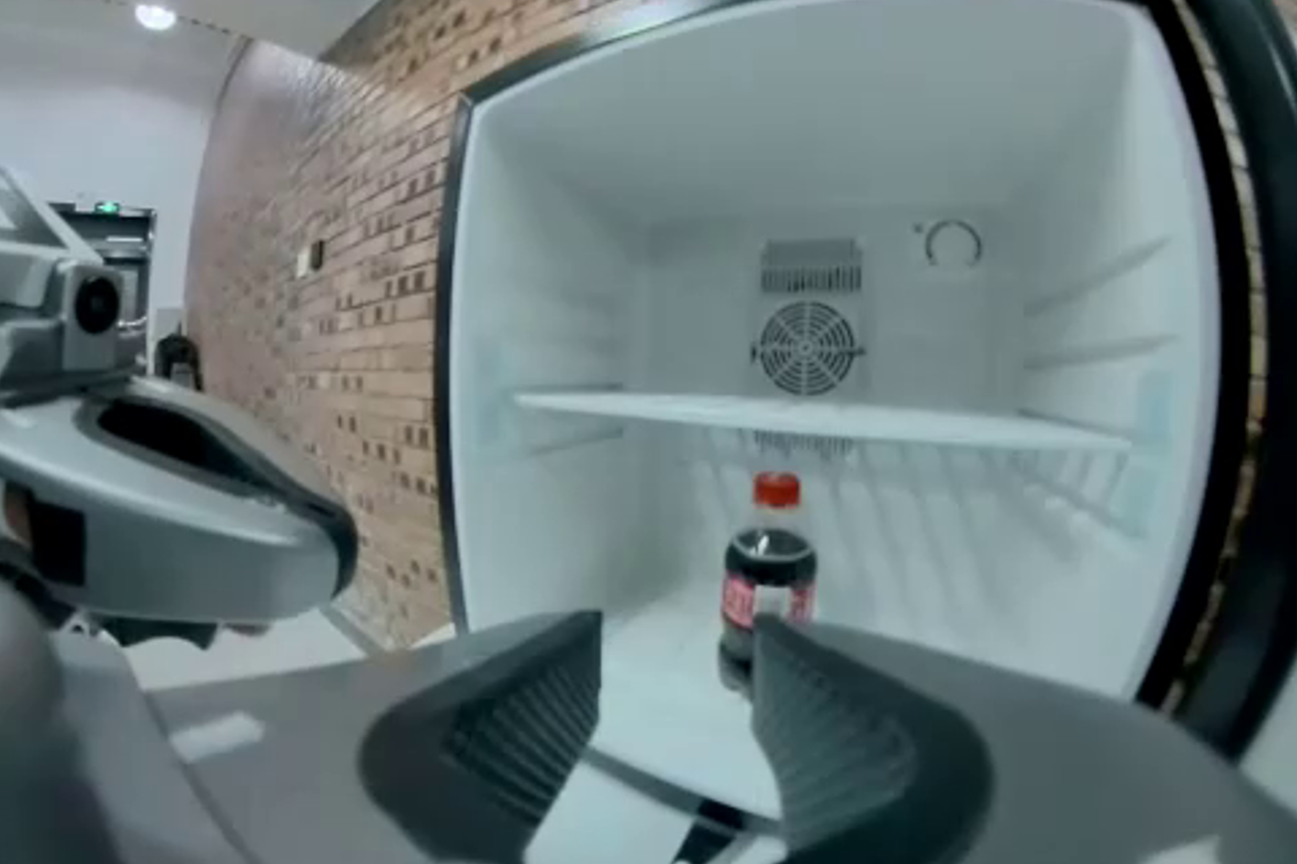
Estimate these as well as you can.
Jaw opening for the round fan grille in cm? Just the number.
8.1
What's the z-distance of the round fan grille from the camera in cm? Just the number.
33.4
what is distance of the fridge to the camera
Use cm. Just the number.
29.7
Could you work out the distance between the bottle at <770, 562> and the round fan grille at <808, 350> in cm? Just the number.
18.5
